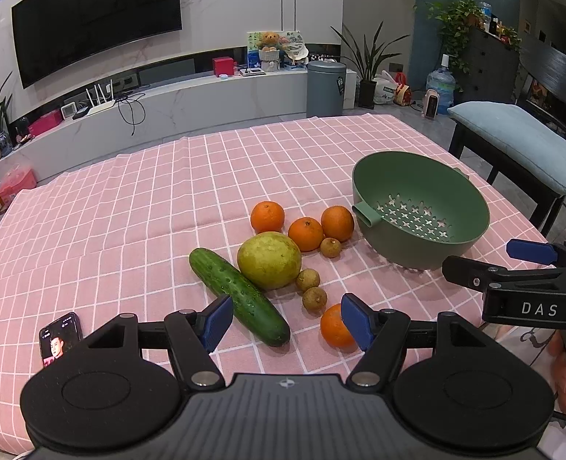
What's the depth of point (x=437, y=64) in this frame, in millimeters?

2011 millimeters or so.

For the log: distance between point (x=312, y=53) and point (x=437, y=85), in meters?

1.119 meters

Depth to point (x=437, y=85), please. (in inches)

Maybe 72.5 inches.

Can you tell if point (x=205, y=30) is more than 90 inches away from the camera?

No

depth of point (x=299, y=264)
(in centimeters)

Around 28.5 centimeters.

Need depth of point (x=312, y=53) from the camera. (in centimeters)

Depth: 172.8 centimeters.

